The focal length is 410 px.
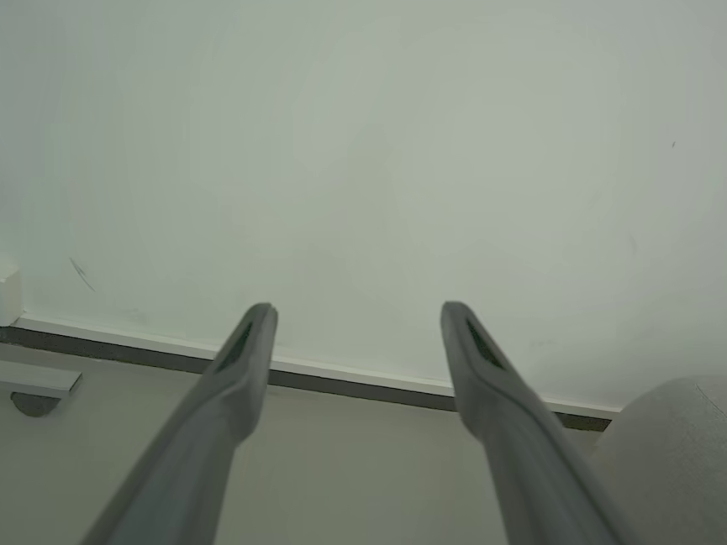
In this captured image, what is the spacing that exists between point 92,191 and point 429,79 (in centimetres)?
52.1

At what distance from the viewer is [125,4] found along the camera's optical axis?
1.639ft

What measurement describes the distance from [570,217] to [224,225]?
0.555 metres

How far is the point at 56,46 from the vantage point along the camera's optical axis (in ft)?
1.678

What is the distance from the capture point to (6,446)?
1.771 ft

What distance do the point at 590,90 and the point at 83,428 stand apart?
0.908 m

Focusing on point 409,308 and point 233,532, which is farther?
point 409,308

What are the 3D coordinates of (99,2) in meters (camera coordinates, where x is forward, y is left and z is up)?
(0.496, 0.334, 0.343)

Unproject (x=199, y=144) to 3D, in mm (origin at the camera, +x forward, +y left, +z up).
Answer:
(580, 235, 185)

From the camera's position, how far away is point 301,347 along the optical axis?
75.4 centimetres

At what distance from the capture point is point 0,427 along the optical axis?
0.561 meters

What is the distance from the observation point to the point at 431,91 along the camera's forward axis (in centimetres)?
57.5

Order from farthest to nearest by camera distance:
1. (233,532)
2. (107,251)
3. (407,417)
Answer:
(407,417), (107,251), (233,532)

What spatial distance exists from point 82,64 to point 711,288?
3.572 feet

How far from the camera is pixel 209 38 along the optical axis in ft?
1.720

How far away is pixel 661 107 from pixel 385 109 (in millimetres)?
407

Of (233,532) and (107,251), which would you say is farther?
(107,251)

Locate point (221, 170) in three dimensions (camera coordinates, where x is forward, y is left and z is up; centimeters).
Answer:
(59.8, 21.0, 15.1)

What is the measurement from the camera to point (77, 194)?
597 mm

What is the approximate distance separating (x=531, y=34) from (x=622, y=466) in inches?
24.30

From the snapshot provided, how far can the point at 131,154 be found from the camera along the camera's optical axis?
57.8cm

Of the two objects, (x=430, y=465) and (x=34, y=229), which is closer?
(x=34, y=229)

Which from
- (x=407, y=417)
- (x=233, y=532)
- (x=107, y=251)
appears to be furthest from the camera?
(x=407, y=417)
